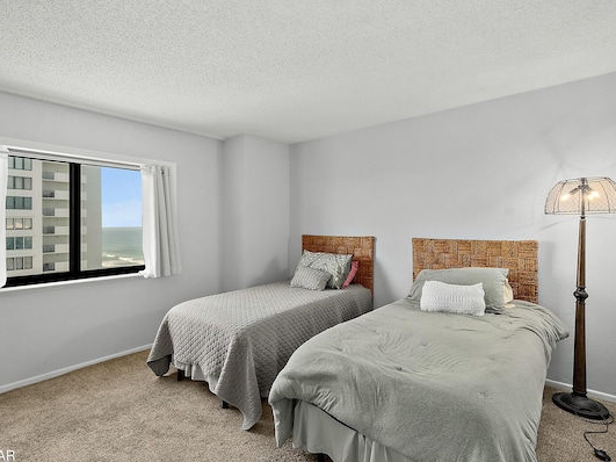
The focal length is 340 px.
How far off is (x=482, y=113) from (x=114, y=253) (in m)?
4.00

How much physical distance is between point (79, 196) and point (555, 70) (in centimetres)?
420

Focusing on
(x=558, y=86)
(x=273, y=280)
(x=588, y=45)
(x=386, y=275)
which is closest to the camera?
(x=588, y=45)

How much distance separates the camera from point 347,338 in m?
2.10

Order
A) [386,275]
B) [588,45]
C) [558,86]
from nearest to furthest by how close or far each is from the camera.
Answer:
[588,45], [558,86], [386,275]

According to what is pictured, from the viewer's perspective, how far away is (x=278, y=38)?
6.56 feet

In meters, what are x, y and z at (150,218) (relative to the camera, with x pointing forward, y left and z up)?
(3.58, 1.72, 0.13)

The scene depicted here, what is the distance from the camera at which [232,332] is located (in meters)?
2.41

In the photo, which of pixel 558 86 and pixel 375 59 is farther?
pixel 558 86

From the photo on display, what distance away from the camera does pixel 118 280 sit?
3381 mm

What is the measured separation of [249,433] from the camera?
2.17 metres

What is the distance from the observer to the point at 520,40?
6.90 feet

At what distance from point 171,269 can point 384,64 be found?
293 cm

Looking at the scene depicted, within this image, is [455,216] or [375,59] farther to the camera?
[455,216]

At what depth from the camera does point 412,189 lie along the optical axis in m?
3.59

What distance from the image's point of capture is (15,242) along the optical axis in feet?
9.65

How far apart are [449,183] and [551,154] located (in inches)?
31.8

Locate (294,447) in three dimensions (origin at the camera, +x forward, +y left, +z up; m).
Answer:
(1.99, 0.09, -1.28)

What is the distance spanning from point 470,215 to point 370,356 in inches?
79.5

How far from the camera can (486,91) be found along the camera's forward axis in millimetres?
2904

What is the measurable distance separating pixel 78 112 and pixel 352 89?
2528 mm

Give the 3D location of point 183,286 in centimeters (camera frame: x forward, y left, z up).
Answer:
(392, 148, -65)

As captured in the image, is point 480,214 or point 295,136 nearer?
point 480,214
